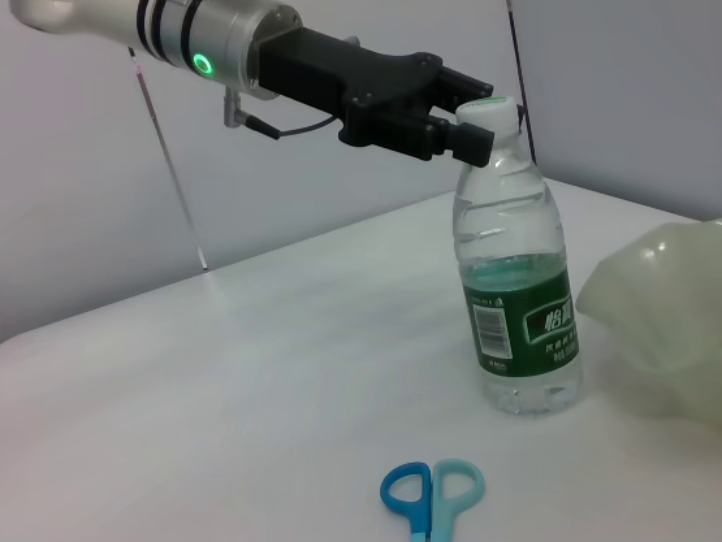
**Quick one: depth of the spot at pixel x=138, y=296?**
82.2 cm

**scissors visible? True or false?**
true

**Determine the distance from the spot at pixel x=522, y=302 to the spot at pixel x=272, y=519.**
17.5 cm

